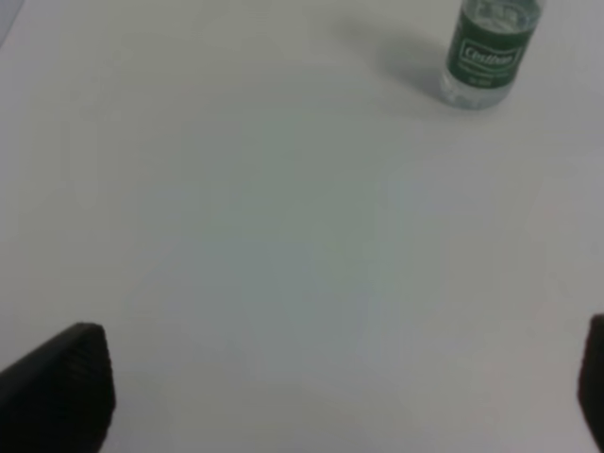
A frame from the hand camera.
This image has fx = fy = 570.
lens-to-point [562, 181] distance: 43.5 cm.
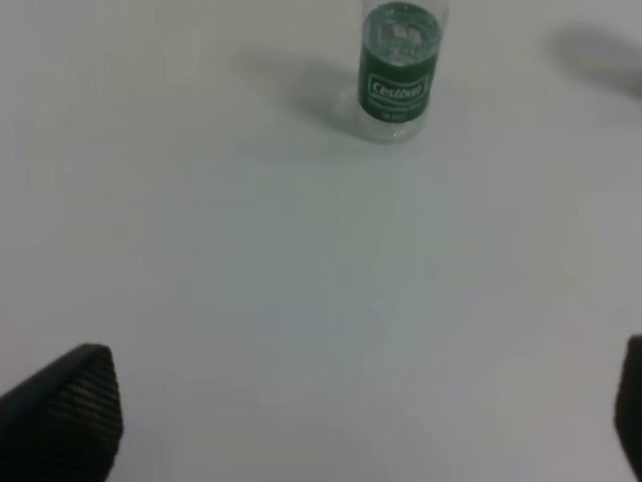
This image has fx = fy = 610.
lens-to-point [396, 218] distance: 42.6 cm.
